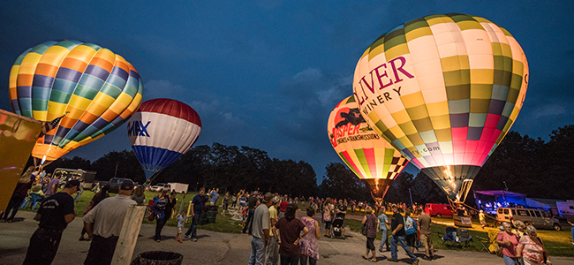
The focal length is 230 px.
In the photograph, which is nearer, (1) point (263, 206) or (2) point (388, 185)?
(1) point (263, 206)

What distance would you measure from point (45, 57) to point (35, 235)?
16957 millimetres

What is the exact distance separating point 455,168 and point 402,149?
2755 millimetres

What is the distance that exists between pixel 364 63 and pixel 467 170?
7.83m

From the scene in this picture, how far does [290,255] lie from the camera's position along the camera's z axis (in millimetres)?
4574

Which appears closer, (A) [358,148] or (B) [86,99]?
(B) [86,99]

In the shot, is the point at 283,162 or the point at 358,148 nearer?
the point at 358,148

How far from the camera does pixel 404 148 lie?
43.6 feet

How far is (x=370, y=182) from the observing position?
1959 cm

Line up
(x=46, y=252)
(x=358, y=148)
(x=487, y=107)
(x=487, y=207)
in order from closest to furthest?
(x=46, y=252) < (x=487, y=107) < (x=358, y=148) < (x=487, y=207)

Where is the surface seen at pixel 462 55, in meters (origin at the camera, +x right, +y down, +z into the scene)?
(8.23, -3.63, 11.03)

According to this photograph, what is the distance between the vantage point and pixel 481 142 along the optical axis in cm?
1126

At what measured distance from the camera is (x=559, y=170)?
37875 millimetres

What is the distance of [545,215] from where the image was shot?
21.3 m

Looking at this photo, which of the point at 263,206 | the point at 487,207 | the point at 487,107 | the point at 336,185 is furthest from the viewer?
the point at 336,185

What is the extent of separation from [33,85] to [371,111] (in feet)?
67.2

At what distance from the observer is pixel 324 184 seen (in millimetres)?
78250

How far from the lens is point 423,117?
11.8m

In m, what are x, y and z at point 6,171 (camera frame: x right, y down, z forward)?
(-4.31, 0.60, 3.61)

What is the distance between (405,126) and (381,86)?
2.52 metres

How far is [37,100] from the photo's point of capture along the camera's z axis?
14109 mm

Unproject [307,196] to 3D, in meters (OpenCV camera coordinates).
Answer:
(6.91, 21.32, 78.25)

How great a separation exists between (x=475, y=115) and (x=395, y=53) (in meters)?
4.82
